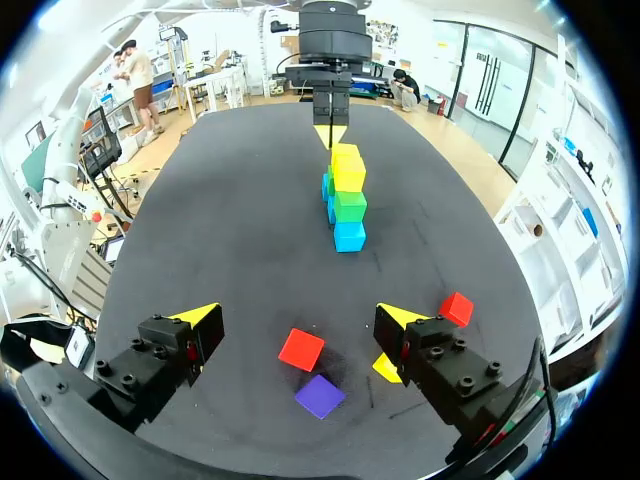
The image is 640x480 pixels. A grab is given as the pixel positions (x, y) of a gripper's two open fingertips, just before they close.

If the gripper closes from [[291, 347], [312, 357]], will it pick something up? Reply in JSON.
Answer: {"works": false, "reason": "too_narrow"}

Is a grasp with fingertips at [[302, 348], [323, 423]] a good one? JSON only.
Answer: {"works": false, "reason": "finger_hits_object"}

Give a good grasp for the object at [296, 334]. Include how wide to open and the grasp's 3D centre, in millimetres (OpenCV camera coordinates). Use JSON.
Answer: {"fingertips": [[276, 341], [327, 362]], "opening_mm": 52, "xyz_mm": [-4, 111, 174]}

